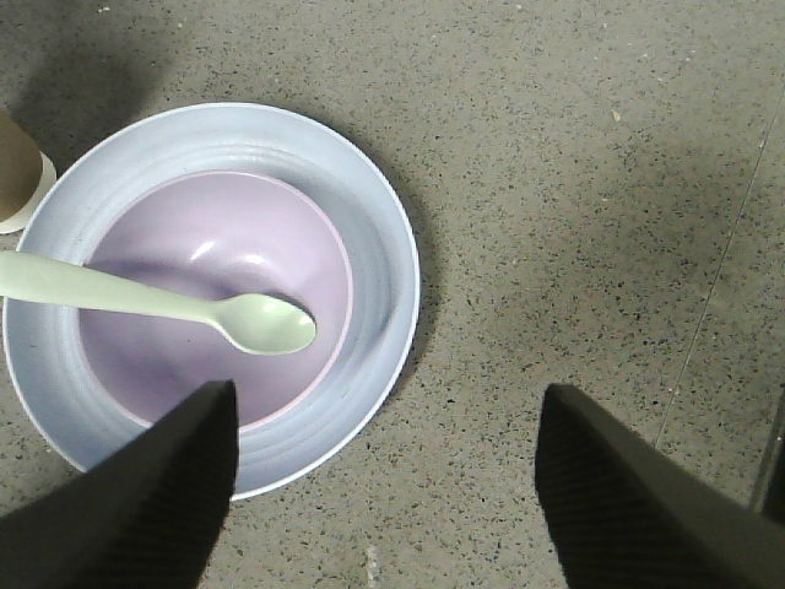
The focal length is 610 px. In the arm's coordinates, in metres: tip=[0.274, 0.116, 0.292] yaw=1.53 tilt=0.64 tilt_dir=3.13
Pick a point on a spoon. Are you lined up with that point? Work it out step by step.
Spoon: at (263, 324)
Going straight down, the gripper lands at: (392, 437)
Gap right in the picture ~ -0.071 m
Gap up in the picture ~ 0.059 m
Picture right, in the arm's axes = (cos(yaw), sin(yaw)) = (cos(1.53), sin(1.53)) = (0.041, 0.999)
Picture up, in the arm's axes = (-sin(yaw), cos(yaw)) = (-0.999, 0.041)
Move = gap right * picture right + gap up * picture up = -0.071 * (0.041, 0.999) + 0.059 * (-0.999, 0.041) = (-0.062, -0.069) m
Target = tip + move = (0.274, 0.116) + (-0.062, -0.069) = (0.212, 0.047) m
Distance to move = sqrt((-0.062)**2 + (-0.069)**2) = 0.093 m
Lined up (within 0.02 m)? 0.093 >= 0.02, so no
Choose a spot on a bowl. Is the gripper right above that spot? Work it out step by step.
Bowl: at (180, 146)
Going straight down, the gripper lands at: (392, 437)
Gap right in the picture ~ -0.131 m
Gap up in the picture ~ 0.171 m
Picture right, in the arm's axes = (cos(yaw), sin(yaw)) = (cos(1.53), sin(1.53)) = (0.041, 0.999)
Picture up, in the arm's axes = (-sin(yaw), cos(yaw)) = (-0.999, 0.041)
Move = gap right * picture right + gap up * picture up = -0.131 * (0.041, 0.999) + 0.171 * (-0.999, 0.041) = (-0.176, -0.124) m
Target = tip + move = (0.274, 0.116) + (-0.176, -0.124) = (0.098, -0.008) m
Distance to move = sqrt((-0.176)**2 + (-0.124)**2) = 0.215 m
Lined up (within 0.02 m)? 0.215 >= 0.02, so no
